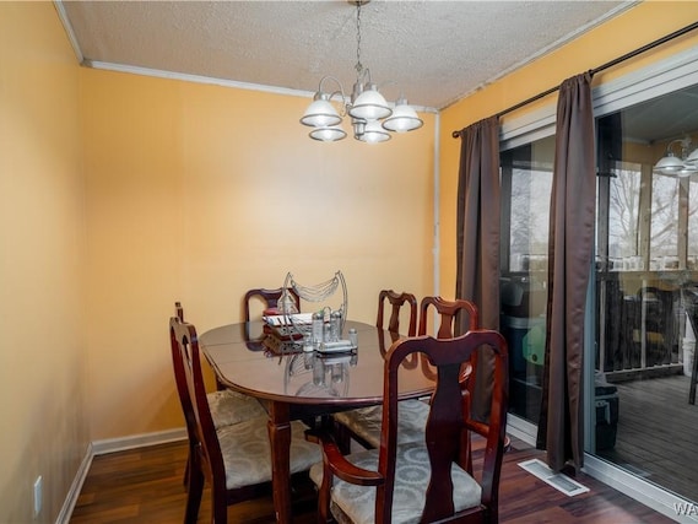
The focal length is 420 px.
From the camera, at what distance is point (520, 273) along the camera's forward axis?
3006 millimetres

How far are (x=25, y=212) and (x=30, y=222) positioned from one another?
6 cm

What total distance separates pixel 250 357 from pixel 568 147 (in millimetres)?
1992

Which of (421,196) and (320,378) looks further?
(421,196)

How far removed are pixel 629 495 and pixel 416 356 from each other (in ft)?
4.37

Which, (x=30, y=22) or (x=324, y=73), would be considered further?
(x=324, y=73)

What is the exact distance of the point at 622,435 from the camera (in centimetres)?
243

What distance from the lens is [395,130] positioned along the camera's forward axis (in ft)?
6.92

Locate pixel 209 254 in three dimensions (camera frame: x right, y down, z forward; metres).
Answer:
(-0.99, -0.05, 2.96)

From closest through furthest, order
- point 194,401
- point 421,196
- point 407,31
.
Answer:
point 194,401 → point 407,31 → point 421,196

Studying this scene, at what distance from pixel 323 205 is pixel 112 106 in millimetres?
1557

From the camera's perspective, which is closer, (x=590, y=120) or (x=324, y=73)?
(x=590, y=120)

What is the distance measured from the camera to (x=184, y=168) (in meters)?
2.88

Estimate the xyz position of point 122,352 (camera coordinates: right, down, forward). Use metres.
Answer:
(-1.50, 0.60, 2.76)

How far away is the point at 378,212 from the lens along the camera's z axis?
3.47m

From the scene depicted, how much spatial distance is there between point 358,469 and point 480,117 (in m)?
2.74

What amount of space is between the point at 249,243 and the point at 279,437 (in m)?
1.80

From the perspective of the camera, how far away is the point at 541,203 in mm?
2852

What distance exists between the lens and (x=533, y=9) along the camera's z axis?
7.16ft

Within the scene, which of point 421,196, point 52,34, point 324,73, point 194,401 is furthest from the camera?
point 421,196

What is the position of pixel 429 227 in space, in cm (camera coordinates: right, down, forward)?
(69, -29, 367)

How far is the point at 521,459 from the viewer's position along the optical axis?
2603 millimetres

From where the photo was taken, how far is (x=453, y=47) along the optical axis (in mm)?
2562
